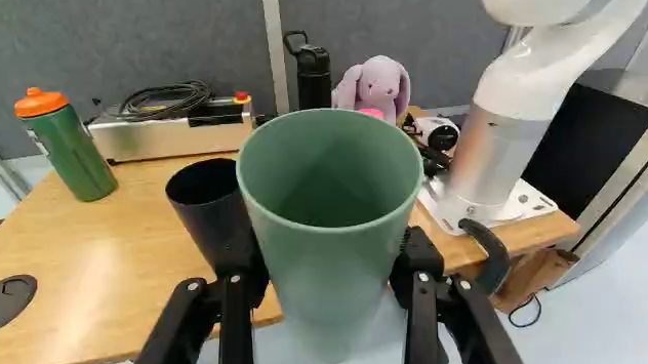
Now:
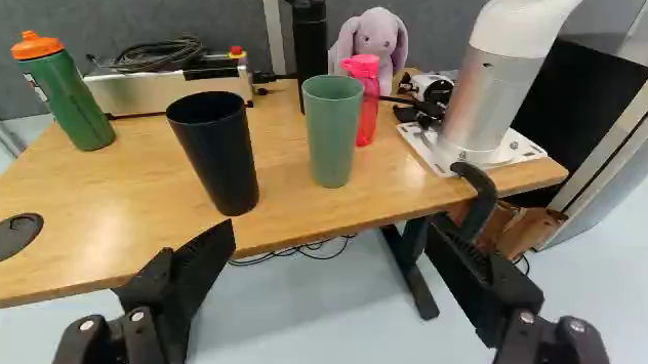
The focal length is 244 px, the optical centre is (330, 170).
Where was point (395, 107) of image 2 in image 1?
hidden
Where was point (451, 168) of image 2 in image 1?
[459, 225]
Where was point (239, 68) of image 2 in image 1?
[243, 114]
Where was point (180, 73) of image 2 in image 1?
[185, 120]
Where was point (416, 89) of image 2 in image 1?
[420, 133]
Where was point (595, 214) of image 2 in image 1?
[605, 251]
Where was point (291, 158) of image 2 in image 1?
hidden
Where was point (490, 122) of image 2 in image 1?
[498, 177]
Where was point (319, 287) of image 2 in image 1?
hidden
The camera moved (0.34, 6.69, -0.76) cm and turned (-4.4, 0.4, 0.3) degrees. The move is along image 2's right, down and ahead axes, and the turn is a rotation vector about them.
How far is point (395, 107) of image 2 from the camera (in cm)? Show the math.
Same point in image 1: hidden, so can't triangulate
Estimated depth ≈ 63.1 cm
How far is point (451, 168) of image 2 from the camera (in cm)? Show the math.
Same point in image 1: (459, 225)
Lens distortion: small
With the camera's turn undone = (459, 225) rotated by (4.4, -0.4, -0.3) degrees = (455, 205)
Disparity in y = 205 − 168 = 37 px
Pixels from centre = 205 − 170 = 35 px
Depth = (focal length × move down − pixels from centre × move ahead) ÷ disparity = (244 × 6.69 − 35 × (-0.76)) ÷ 37 = (1632.36 − (-26.6)) ÷ 37 = 1658.96 ÷ 37 = 44.8 cm
